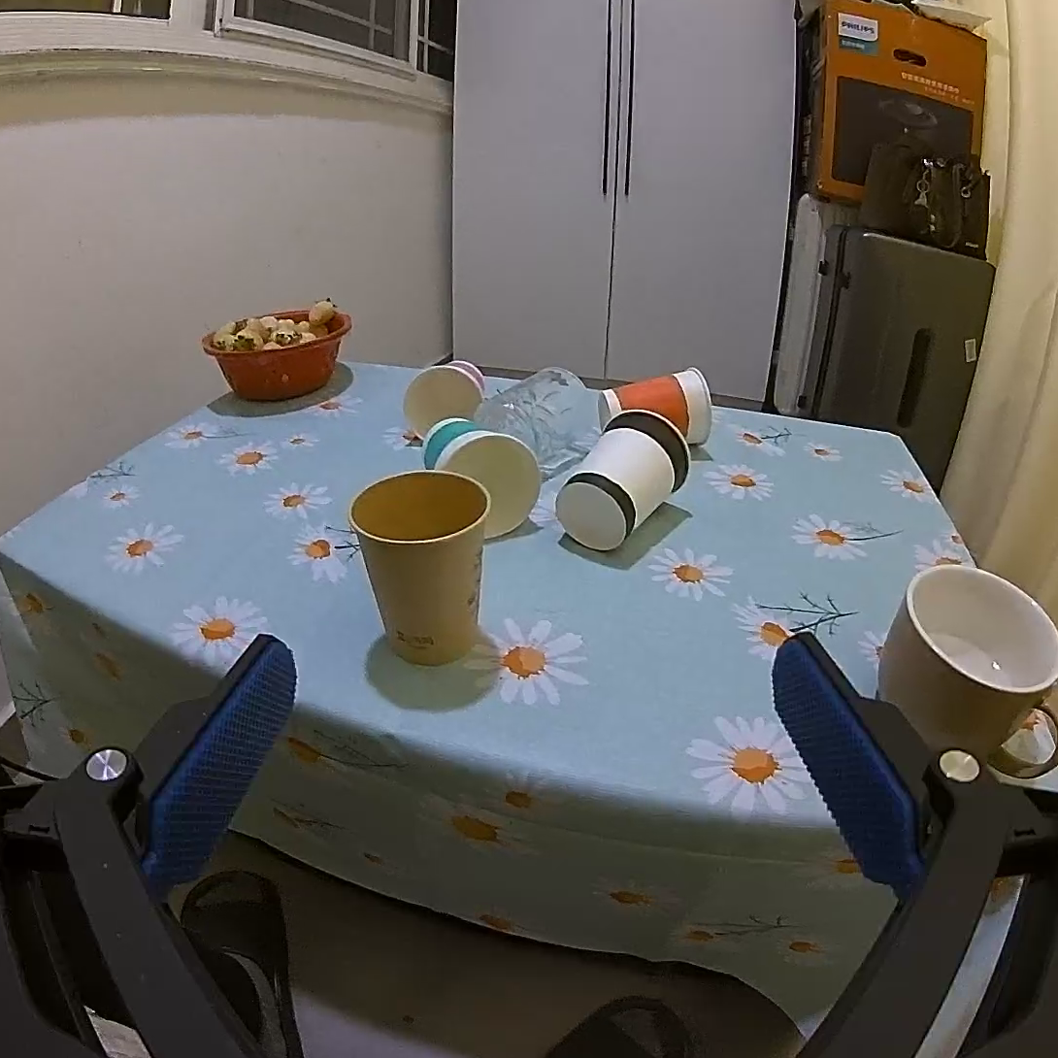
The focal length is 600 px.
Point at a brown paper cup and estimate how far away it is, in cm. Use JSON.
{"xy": [415, 522], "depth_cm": 31.9}
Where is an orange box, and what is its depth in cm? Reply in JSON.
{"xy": [895, 72], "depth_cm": 95.7}
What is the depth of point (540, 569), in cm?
38.7
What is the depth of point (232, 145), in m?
0.852
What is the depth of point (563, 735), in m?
0.268
